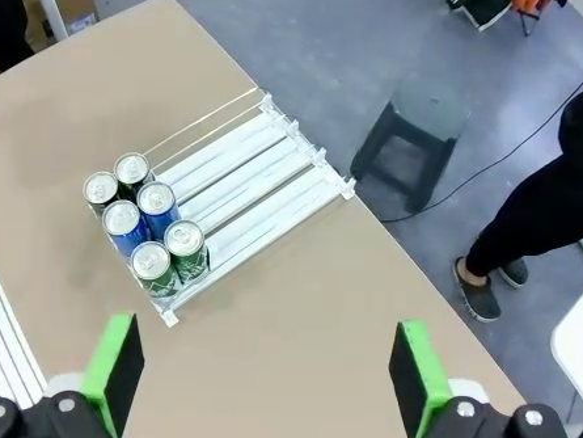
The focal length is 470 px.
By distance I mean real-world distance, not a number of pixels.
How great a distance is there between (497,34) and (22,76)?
238.5cm

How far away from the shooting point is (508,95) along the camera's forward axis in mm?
2148

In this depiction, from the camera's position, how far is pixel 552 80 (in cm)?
223.0

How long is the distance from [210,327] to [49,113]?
21.20 inches

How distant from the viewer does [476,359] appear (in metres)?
0.702

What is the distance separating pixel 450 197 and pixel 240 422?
58.84 inches

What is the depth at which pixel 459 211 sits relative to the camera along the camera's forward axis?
1865mm

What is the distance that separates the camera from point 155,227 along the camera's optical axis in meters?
0.653

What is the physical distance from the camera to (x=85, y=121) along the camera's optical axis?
83.4 centimetres

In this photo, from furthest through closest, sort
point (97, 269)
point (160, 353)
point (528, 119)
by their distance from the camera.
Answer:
point (528, 119)
point (97, 269)
point (160, 353)

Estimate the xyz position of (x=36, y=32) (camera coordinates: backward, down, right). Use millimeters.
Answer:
(-1786, -840, -1145)

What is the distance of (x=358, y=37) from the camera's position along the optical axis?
2203 millimetres

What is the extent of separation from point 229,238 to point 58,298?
300 mm

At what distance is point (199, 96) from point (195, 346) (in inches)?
18.65

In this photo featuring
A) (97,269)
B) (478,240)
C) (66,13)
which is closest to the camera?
(97,269)

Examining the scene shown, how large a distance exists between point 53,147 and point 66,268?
25.0 cm

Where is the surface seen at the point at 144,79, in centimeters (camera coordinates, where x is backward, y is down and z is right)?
(-88.6, -28.1, -29.4)

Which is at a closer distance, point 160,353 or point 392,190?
point 160,353

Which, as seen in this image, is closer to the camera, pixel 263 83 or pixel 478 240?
pixel 478 240

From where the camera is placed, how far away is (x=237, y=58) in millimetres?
2080

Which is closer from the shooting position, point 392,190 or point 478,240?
point 478,240

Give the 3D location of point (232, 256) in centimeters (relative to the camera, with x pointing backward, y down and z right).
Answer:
(-74.2, 6.0, -9.3)

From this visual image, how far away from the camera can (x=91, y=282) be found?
0.705 metres
